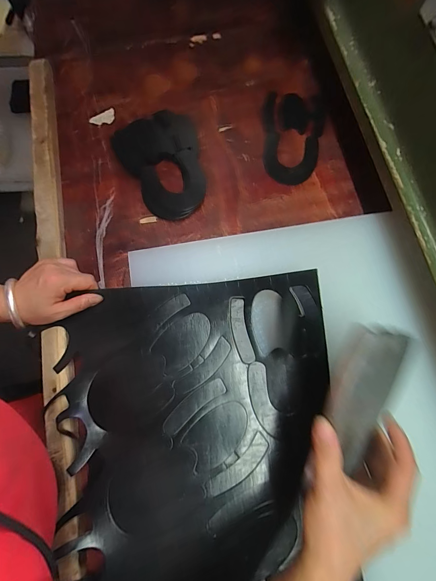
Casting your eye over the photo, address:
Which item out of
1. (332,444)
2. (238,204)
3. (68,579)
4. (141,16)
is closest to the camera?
(332,444)

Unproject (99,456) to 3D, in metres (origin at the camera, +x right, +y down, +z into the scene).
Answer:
(-0.140, 0.195, 0.349)

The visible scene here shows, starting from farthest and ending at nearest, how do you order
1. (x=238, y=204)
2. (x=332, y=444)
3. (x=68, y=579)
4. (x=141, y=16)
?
(x=141, y=16), (x=238, y=204), (x=68, y=579), (x=332, y=444)

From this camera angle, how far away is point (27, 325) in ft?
1.260

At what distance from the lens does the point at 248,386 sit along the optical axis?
37.1 cm

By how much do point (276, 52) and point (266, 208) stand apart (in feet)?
1.100

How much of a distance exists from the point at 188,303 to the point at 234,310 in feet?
0.206

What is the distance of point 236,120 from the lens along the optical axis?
1.689 feet

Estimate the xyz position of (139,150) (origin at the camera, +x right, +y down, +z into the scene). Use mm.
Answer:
(-129, -229, 485)

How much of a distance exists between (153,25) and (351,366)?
71.1cm

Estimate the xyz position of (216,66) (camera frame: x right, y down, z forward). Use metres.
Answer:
(-0.003, -0.420, 0.553)

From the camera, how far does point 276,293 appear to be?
1.262ft

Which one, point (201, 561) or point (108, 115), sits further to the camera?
point (108, 115)

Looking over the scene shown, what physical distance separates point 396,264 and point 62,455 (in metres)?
0.472

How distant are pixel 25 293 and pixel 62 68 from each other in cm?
45.8

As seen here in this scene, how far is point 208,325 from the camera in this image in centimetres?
39.2

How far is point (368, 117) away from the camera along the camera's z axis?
413mm

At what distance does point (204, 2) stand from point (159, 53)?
0.141m

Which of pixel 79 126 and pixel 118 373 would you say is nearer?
pixel 118 373

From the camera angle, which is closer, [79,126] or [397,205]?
[397,205]

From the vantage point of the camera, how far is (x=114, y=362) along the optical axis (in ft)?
1.259

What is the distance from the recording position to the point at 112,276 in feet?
1.443

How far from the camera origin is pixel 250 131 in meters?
0.507
